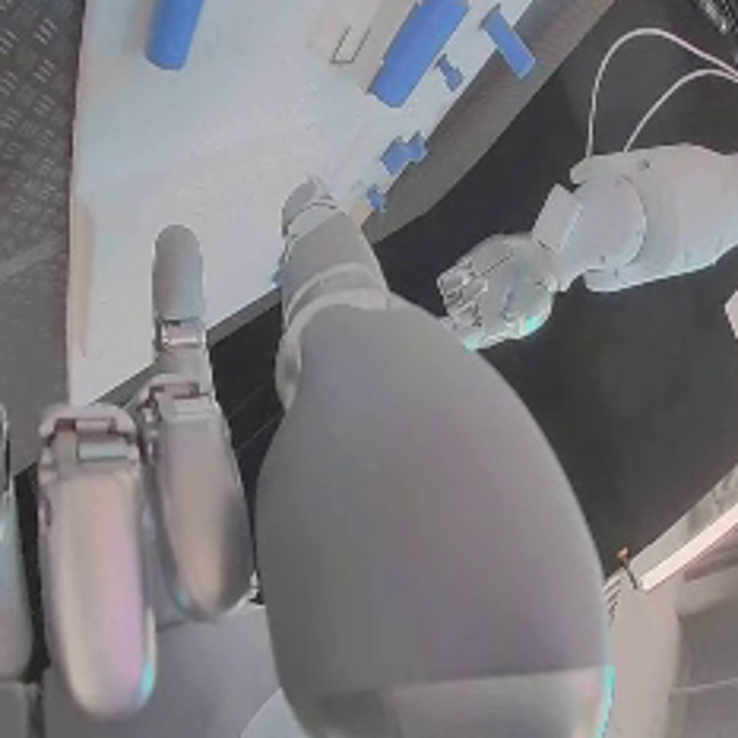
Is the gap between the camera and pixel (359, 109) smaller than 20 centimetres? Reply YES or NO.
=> NO.
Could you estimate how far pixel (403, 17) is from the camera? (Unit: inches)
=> 7.2 inches.
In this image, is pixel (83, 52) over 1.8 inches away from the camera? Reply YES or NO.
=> YES.
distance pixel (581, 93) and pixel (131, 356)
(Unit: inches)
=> 32.9 inches.
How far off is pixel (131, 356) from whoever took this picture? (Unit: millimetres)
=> 299 millimetres.
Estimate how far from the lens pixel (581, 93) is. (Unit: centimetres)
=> 71.4 centimetres.
